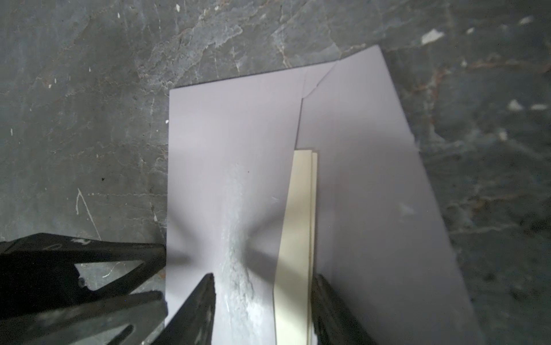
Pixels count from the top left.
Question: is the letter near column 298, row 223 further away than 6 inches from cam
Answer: No

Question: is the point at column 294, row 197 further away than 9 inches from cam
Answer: No

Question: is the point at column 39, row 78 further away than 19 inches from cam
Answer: No

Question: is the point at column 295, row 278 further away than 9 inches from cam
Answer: No

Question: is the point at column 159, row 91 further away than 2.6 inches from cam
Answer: Yes

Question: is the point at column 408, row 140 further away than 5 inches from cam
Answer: No

